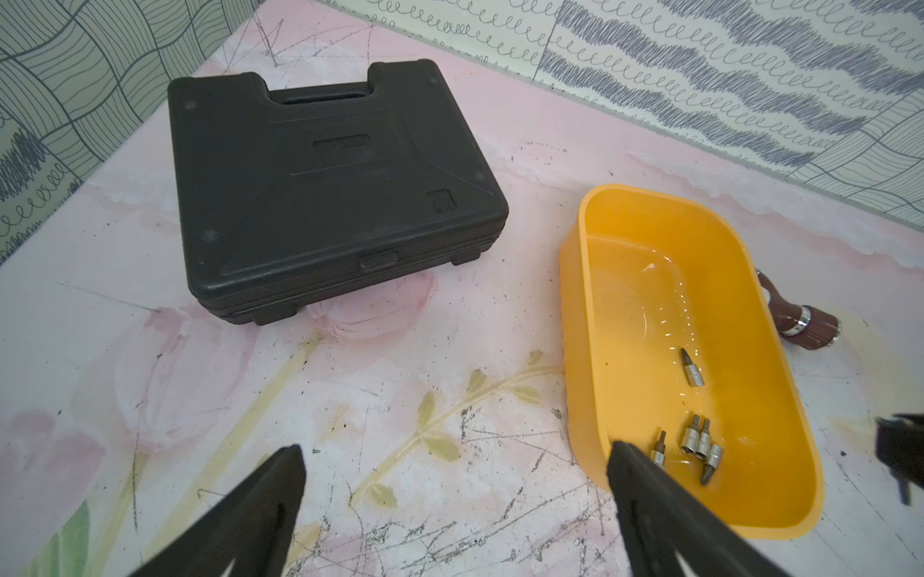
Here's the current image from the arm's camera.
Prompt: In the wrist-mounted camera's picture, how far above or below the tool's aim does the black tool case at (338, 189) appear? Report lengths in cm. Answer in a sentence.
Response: Move 3.7 centimetres up.

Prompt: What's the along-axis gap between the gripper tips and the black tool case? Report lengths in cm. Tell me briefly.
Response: Close to 17.9 centimetres.

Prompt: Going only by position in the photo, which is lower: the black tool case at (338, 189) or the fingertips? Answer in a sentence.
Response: The fingertips are lower in the photo.

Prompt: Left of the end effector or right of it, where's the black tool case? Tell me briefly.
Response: Left, that's it.

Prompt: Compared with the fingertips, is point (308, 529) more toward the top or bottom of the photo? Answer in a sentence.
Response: Point (308, 529) is nearer the bottom of the photo than the fingertips.

